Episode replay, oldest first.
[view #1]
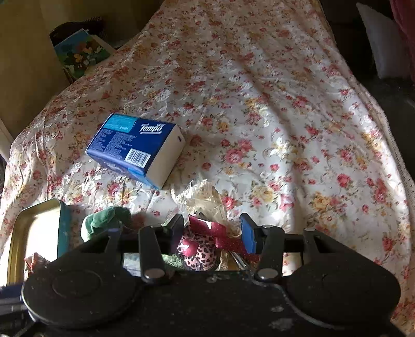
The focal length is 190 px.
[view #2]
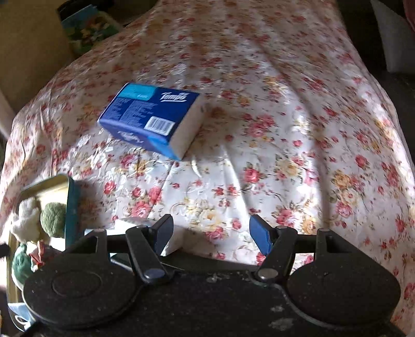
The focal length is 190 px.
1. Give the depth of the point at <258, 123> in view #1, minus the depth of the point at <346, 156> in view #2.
9.4 cm
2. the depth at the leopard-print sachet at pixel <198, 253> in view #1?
12.4 cm
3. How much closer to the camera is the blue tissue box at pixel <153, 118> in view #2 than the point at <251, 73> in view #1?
20.2 cm
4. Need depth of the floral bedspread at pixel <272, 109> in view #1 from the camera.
33.9 cm
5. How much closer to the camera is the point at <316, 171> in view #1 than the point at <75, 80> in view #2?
9.5 cm
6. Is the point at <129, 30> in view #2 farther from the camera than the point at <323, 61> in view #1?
yes
